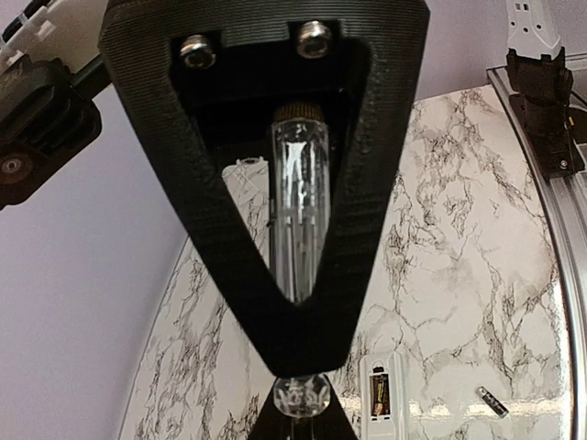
**Question:** What's the depth of the surface at [529, 275] in this frame?
1: 472 millimeters 2: 170 millimeters 3: 284 millimeters 4: 102 millimeters
**Answer:** 3

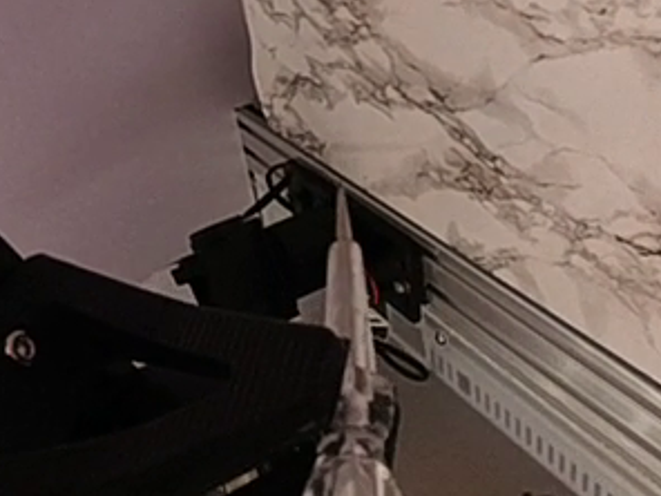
**Question:** What's the depth of the surface at [525, 175] in this frame?
1: 182 millimeters 2: 392 millimeters
**Answer:** 2

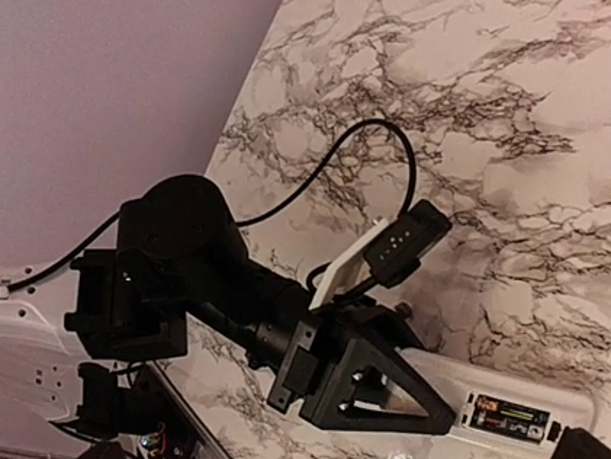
**Question:** What's the depth of the surface at [158, 233] in this frame?
1: 270 millimeters 2: 439 millimeters
**Answer:** 1

